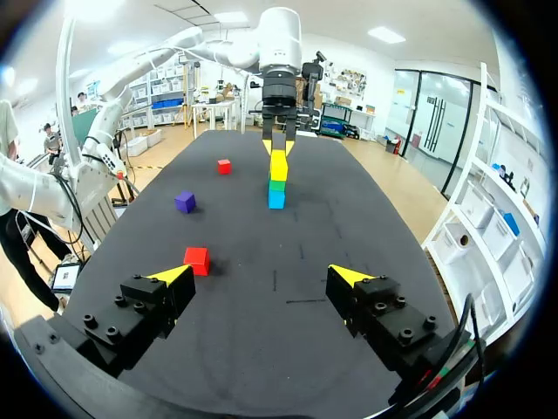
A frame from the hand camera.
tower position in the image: (276, 178)
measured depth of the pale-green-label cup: not in view
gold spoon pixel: not found
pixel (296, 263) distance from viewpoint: 278 mm
